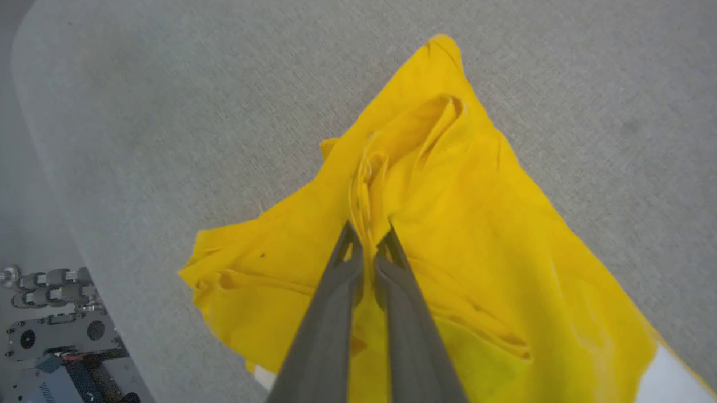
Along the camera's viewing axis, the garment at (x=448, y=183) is 13.2 cm out.
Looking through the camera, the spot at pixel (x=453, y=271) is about 12.7 cm away.
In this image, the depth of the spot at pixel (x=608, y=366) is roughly 11.7 cm.
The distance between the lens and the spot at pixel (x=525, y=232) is 12.3 cm.
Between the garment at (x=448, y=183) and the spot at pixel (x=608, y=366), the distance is 10.3 cm.
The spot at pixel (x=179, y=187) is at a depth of 15.8 cm.
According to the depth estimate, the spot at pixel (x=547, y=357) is 11.8 cm from the camera.
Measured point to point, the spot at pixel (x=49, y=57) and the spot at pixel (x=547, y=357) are 35.3 cm apart.
